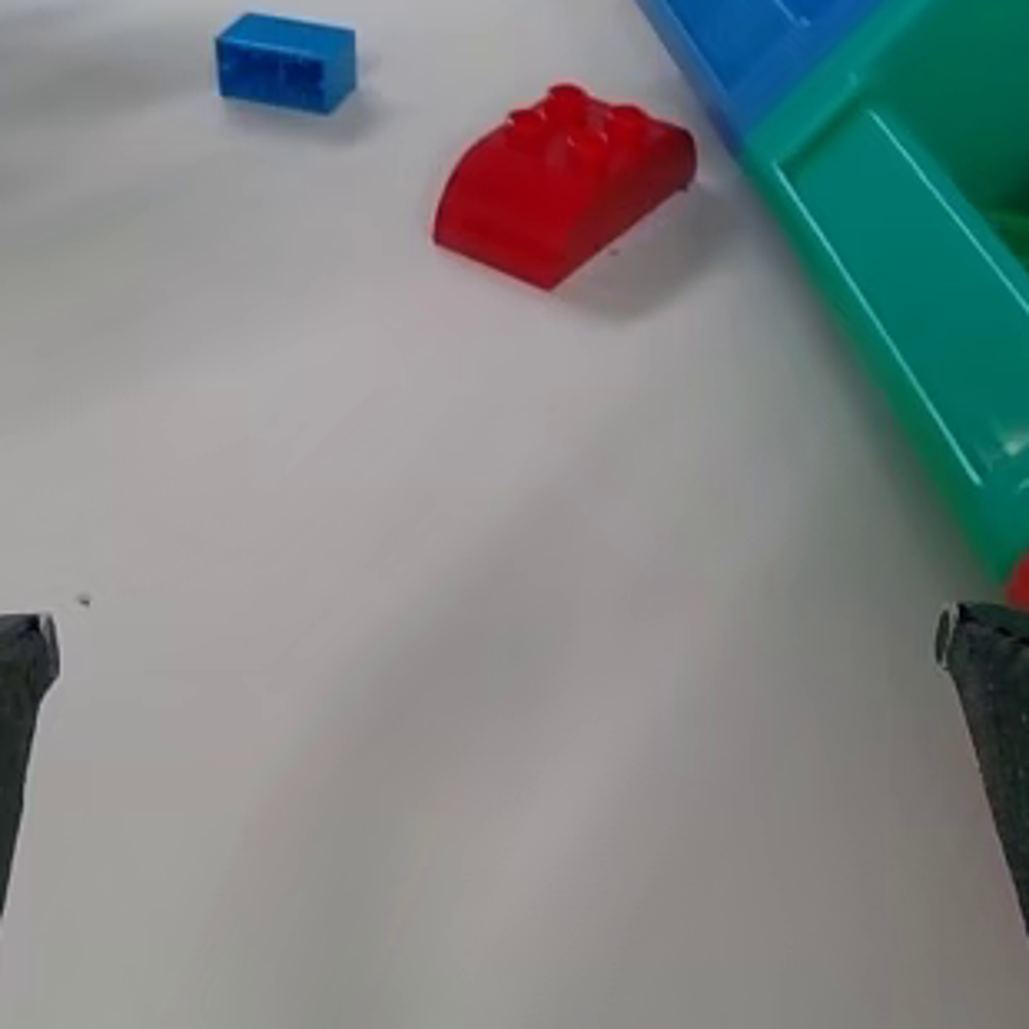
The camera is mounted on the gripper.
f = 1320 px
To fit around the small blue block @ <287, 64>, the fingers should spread 2 centimeters.
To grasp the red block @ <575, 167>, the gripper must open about 3 centimeters.
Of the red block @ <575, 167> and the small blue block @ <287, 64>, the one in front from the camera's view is the red block.
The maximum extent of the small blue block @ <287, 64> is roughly 3 centimeters.
